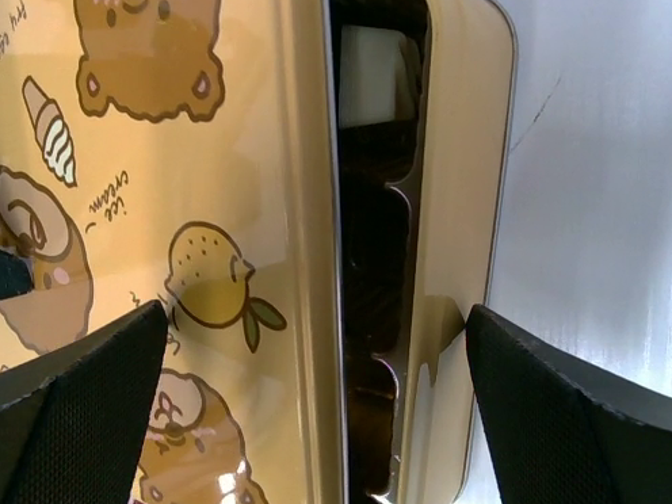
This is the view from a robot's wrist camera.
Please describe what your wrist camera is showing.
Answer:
Two dark gripper fingers are at a yellowish-tan case decorated with cartoon bears, a lemon and an ice cream cone, which is partly open over a dark interior and rests on a pale surface.
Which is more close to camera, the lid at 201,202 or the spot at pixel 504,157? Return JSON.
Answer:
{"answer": "lid at 201,202"}
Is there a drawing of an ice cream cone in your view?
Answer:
Yes, there is.
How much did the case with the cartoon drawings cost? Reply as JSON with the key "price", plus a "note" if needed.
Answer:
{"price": null, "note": "I can't tell the price from the image."}
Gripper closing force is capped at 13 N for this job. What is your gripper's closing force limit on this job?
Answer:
My closing force is limited to 13 N.
